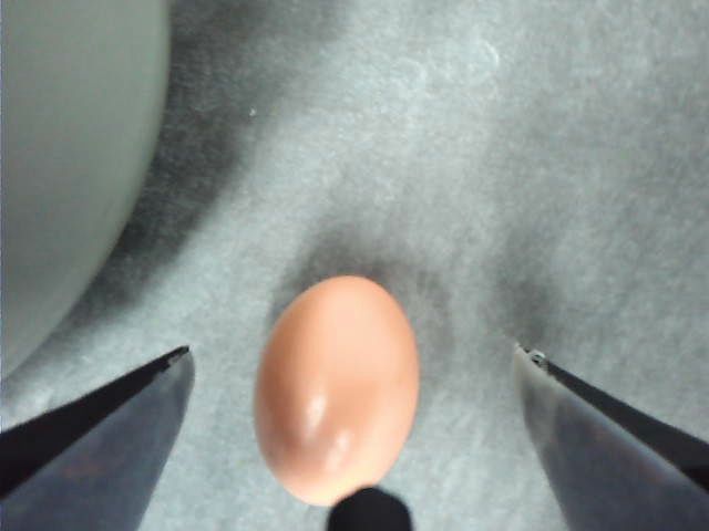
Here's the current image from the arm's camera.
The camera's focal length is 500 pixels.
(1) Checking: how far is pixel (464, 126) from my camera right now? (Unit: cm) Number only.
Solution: 16.2
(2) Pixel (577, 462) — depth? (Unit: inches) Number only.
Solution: 4.2
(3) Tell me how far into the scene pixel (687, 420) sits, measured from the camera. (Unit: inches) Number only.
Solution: 5.7
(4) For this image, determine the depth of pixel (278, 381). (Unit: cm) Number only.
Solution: 12.5
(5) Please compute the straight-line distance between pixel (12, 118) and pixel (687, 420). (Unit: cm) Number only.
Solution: 19.1
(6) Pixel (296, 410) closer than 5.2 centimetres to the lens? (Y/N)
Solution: N
